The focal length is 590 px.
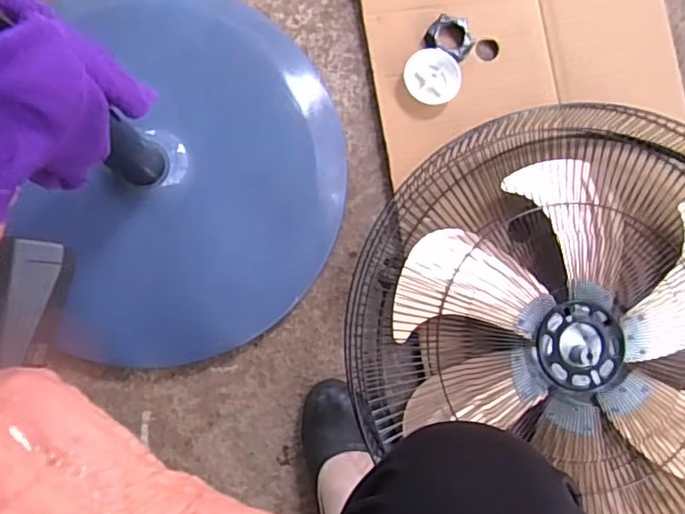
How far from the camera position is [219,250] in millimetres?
668

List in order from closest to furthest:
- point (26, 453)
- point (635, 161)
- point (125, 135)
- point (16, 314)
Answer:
point (26, 453) < point (16, 314) < point (125, 135) < point (635, 161)

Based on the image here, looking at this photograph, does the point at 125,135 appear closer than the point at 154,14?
Yes

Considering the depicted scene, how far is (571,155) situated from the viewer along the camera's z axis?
2.101 feet

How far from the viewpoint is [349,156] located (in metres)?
0.695

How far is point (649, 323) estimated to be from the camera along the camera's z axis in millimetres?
640

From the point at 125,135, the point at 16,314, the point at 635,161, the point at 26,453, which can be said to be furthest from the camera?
the point at 635,161

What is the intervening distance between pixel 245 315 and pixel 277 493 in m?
0.199

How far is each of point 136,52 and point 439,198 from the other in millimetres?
367

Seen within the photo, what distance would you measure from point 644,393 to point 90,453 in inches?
24.15

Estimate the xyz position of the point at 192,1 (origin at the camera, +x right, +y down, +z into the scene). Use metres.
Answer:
(-0.165, -0.282, 0.662)

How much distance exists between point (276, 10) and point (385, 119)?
0.605 ft

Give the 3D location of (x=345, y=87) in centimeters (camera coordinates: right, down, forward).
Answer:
(0.4, -20.0, 69.9)

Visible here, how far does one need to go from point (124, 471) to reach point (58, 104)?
8.93 inches

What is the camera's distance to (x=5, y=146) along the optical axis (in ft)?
1.030

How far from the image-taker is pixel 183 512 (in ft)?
0.574

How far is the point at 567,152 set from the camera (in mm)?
640

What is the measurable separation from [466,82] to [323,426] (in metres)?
0.423

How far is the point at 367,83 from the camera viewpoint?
69.8 centimetres

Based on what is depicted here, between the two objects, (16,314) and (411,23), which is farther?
(411,23)

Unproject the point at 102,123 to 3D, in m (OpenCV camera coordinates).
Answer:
(-0.159, -0.089, 0.400)

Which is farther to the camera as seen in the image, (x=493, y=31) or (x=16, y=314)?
(x=493, y=31)

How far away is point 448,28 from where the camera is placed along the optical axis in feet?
2.264
